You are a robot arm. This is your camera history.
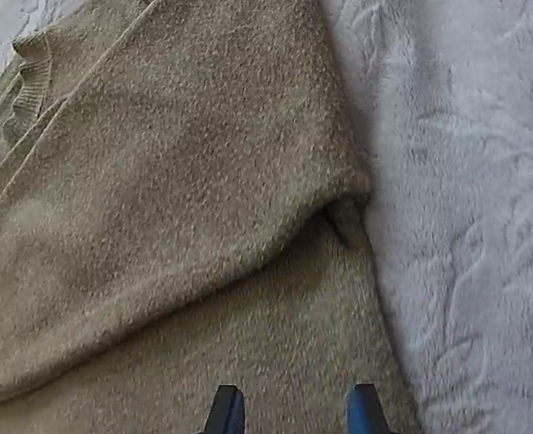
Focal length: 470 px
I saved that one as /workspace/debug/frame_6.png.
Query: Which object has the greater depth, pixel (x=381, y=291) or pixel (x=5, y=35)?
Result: Pixel (x=5, y=35)
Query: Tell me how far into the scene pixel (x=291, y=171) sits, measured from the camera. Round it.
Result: 0.16 m
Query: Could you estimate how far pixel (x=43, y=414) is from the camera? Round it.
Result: 0.21 m
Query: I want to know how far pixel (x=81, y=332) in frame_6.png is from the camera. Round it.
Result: 0.21 m
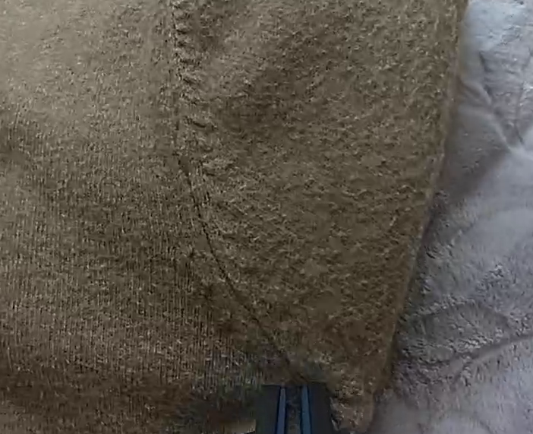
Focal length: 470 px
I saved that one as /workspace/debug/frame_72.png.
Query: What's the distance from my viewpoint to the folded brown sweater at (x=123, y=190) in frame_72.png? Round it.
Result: 0.13 m
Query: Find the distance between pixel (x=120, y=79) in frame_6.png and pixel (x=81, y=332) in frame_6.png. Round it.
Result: 0.12 m
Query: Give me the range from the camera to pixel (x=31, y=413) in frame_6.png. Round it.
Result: 0.22 m
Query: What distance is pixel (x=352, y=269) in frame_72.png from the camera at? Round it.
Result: 0.12 m
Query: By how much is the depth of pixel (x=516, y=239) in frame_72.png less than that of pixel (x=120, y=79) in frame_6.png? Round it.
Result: 0.10 m
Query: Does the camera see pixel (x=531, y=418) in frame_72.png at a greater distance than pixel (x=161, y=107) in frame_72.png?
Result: No
